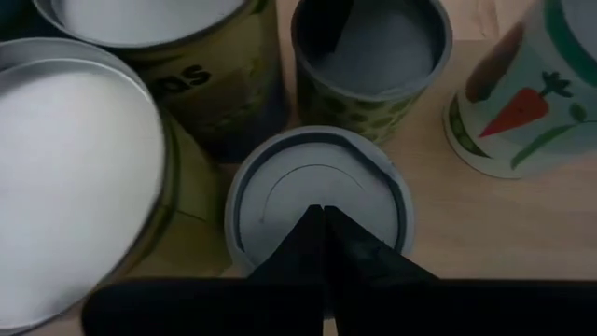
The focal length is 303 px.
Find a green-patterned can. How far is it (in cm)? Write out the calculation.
Pixel: (374, 56)
Edges: (297, 72), (439, 72)
Size in pixels = 439 − 297 = 142 px
Physical size ≈ 5.7 cm
Depth = focal length × physical size ÷ size in pixels = 303 × 5.7 ÷ 142 = 12.2 cm
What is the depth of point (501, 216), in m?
0.16
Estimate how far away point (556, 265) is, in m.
0.15
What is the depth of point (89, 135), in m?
0.07
